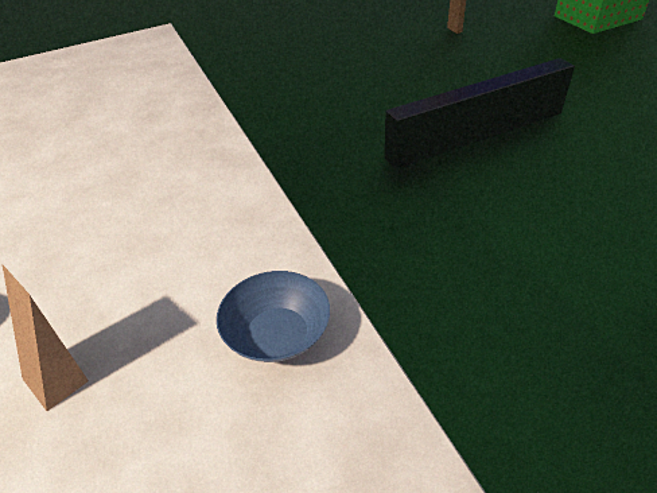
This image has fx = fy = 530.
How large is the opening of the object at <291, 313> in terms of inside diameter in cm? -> ~11 centimeters
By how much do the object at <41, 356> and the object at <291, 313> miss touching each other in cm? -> ~13 centimeters
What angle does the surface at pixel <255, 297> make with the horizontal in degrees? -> ~49°
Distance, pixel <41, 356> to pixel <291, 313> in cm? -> ~23 centimeters
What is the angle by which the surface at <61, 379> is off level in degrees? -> ~90°
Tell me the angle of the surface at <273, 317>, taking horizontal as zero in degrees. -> ~0°
